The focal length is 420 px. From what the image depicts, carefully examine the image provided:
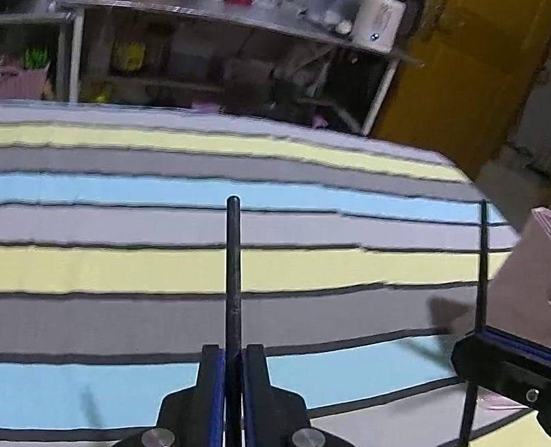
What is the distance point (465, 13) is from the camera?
1.36 meters

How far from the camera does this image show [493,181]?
9.203ft

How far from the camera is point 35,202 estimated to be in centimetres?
32.2

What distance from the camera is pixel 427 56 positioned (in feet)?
4.74

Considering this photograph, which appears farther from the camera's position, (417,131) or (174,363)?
(417,131)

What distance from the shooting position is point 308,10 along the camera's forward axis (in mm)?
1380

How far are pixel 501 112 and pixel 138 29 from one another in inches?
66.14

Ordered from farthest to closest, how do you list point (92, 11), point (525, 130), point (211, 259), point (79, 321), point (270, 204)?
point (525, 130) → point (92, 11) → point (270, 204) → point (211, 259) → point (79, 321)

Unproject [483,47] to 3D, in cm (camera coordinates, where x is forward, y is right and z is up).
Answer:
(149.9, 89.4, 74.9)

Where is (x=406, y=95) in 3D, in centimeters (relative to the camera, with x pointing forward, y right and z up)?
(154.1, 52.5, 50.6)

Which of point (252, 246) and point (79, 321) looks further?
point (252, 246)

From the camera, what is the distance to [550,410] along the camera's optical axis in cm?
11.0

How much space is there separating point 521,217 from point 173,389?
2.86m

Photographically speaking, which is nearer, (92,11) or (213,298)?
(213,298)

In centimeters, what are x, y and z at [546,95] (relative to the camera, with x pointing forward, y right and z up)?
(307.5, 248.2, 118.8)

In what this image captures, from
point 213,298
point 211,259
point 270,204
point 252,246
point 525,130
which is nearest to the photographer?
point 213,298

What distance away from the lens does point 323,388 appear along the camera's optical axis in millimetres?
272

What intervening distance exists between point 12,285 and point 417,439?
311mm

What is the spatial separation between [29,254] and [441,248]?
42.3 cm

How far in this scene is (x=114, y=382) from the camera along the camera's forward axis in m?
0.23

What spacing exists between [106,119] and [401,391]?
1.409ft

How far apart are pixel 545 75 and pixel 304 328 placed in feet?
12.51

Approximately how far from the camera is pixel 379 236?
0.44 meters
